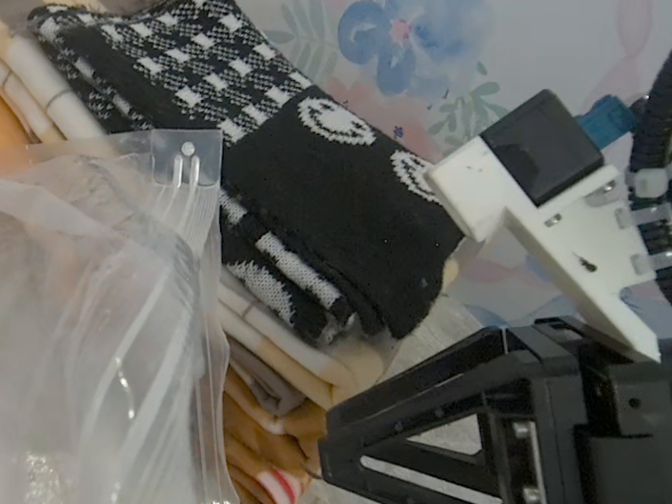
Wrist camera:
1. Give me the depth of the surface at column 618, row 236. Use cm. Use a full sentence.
Seen from the camera, the surface at column 618, row 236 lies at a depth of 26.5 centimetres.
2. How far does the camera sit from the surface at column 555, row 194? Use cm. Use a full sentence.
The distance from the camera to the surface at column 555, row 194 is 26.2 centimetres.
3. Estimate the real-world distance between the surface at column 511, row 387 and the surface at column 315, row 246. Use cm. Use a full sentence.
The 3D distance between the surface at column 511, row 387 and the surface at column 315, row 246 comes to 19.8 centimetres.
